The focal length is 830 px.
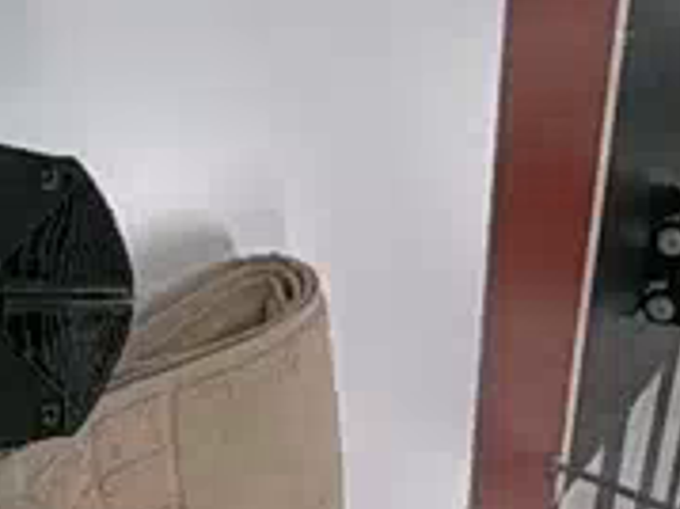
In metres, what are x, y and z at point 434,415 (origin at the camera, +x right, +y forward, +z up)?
(0.068, 0.574, -0.114)

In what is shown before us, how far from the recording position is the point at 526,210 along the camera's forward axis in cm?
269.2

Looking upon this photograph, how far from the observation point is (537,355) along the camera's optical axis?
3108 millimetres

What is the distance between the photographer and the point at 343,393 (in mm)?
477

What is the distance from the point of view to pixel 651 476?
553.8 centimetres

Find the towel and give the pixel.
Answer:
[237,480]

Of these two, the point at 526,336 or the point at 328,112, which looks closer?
the point at 328,112

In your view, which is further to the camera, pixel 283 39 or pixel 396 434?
pixel 396 434

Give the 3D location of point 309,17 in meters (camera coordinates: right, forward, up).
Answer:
(-0.013, 0.381, 0.107)

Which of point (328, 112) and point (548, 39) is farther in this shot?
point (548, 39)

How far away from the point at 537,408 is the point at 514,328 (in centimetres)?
59.5

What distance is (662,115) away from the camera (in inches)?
145.83

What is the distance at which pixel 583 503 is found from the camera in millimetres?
4215

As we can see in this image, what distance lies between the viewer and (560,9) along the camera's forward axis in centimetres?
253.1

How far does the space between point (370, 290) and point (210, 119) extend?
161mm

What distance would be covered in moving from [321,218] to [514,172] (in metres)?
2.21

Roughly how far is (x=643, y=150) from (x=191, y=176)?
11.669 feet

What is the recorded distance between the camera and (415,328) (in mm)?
525
